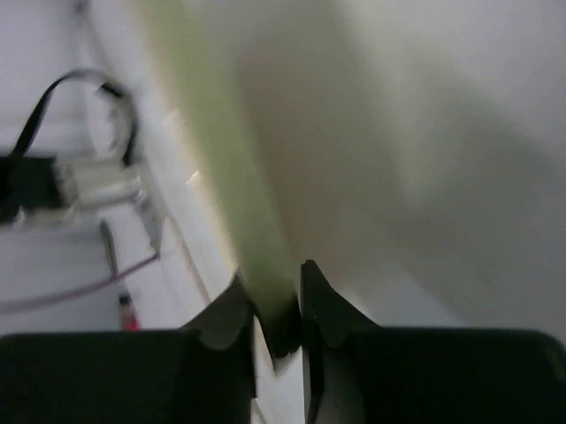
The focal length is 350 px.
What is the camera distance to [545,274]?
0.318 ft

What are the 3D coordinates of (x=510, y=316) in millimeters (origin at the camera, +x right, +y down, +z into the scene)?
(69, 31, 107)

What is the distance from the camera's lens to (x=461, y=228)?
11.4 centimetres

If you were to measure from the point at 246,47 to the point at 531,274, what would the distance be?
0.570ft

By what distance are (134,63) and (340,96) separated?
0.319 meters

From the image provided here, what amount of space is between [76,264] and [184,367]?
42.72 inches

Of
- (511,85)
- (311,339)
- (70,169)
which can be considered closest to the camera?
(311,339)

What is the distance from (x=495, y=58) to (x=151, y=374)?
11.0 centimetres

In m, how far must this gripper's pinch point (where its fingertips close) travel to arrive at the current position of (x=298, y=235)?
0.047

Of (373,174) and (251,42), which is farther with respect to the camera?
(251,42)

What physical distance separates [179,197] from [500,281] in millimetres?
304

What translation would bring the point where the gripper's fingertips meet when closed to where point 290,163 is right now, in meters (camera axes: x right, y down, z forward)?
(0.003, -0.049, 0.036)

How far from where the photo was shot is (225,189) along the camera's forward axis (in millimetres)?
93

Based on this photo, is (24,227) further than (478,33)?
Yes

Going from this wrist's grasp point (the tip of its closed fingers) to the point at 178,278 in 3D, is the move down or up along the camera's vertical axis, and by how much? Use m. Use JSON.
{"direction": "down", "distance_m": 0.051}

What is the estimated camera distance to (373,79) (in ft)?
0.422

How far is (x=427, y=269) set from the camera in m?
0.128

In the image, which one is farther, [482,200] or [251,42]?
[251,42]

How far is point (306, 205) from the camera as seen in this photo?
0.181m

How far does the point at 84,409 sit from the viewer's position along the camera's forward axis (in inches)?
1.16

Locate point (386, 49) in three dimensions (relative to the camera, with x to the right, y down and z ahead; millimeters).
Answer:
(34, -59, 121)

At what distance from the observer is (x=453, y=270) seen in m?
0.120

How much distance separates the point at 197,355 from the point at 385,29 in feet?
0.399

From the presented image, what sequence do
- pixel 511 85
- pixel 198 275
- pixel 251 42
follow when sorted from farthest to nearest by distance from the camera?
pixel 198 275 → pixel 251 42 → pixel 511 85

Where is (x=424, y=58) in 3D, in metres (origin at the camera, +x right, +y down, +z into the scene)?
(0.044, -0.051, 0.111)

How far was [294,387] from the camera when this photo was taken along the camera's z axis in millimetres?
238

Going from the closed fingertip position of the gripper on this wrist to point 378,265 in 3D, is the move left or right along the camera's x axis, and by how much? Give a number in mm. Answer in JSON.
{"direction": "right", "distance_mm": 41}
